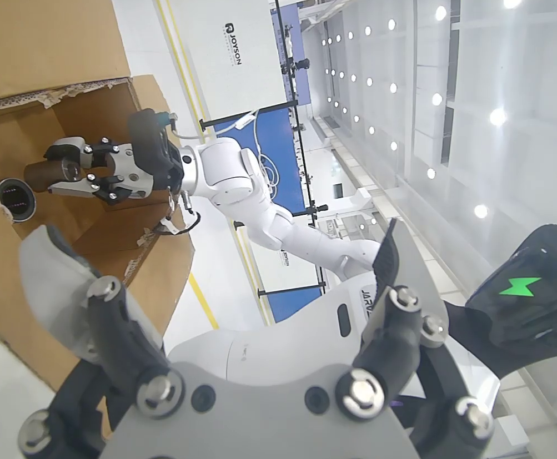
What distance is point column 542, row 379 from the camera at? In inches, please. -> About 166.8 in
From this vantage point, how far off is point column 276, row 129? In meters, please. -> About 3.063 m
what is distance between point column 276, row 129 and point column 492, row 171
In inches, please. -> About 163.2 in
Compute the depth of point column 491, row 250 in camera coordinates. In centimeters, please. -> About 490.5 cm
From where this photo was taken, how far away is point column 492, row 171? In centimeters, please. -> About 469.7 cm
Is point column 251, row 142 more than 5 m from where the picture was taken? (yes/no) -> No
